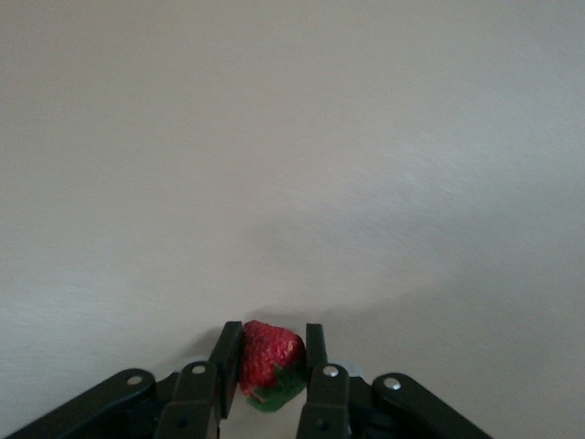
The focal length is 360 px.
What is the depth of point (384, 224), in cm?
19.3
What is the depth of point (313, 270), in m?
0.18
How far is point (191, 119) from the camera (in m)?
0.19
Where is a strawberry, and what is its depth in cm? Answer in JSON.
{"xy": [272, 370], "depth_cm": 13.6}
